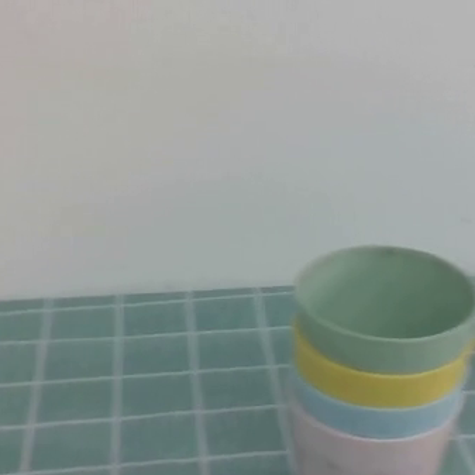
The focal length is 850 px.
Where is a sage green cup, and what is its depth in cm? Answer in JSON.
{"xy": [381, 309], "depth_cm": 41.2}
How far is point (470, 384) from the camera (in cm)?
55.8
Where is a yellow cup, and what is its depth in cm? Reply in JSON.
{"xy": [386, 391], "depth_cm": 35.1}
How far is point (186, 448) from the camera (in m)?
0.499
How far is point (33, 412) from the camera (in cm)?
52.7
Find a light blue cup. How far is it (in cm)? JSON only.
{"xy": [362, 422], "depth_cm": 36.3}
